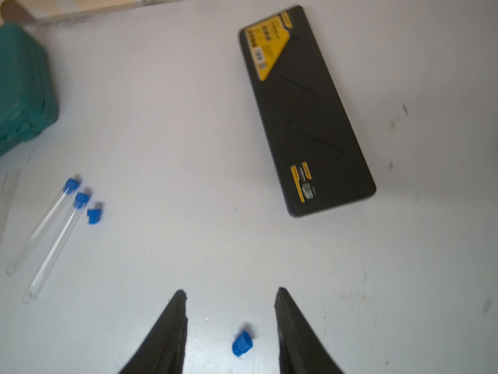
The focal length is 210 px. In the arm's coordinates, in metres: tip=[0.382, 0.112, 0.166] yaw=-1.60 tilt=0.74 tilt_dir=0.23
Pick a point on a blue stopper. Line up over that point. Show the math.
Blue stopper: at (243, 343)
Spot straight below the gripper: (258, 264)
Gap right in the image ≈ -0.017 m
Gap up in the image ≈ -0.074 m
Image right, in the arm's axes = (cos(yaw), sin(yaw)) = (cos(-1.60), sin(-1.60)) = (-0.029, -1.000)
Image up, in the arm's axes = (-sin(yaw), cos(yaw)) = (1.000, -0.029)
Move = gap right × image right + gap up × image up = -0.017 × (-0.029, -1.000) + (-0.074) × (1.000, -0.029) = (-0.074, 0.019) m
Goal = tip + move = (0.382, 0.112) + (-0.074, 0.019) = (0.308, 0.131) m
Distance to move = √((-0.074)² + 0.019²) = 0.076 m
Lined up already (within 0.02 m)? 0.076 ≥ 0.02, so no
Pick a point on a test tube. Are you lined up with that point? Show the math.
Test tube: at (23, 253)
Spot straight below the gripper: (258, 264)
Gap right in the image ≈ -0.359 m
Gap up in the image ≈ 0.003 m
Image right, in the arm's axes = (cos(yaw), sin(yaw)) = (cos(-1.60), sin(-1.60)) = (-0.029, -1.000)
Image up, in the arm's axes = (-sin(yaw), cos(yaw)) = (1.000, -0.029)
Move = gap right × image right + gap up × image up = -0.359 × (-0.029, -1.000) + 0.003 × (1.000, -0.029) = (0.013, 0.359) m
Goal = tip + move = (0.382, 0.112) + (0.013, 0.359) = (0.395, 0.471) m
Distance to move = √(0.013² + 0.359²) = 0.359 m
Lined up (within 0.02 m)? 0.359 ≥ 0.02, so no
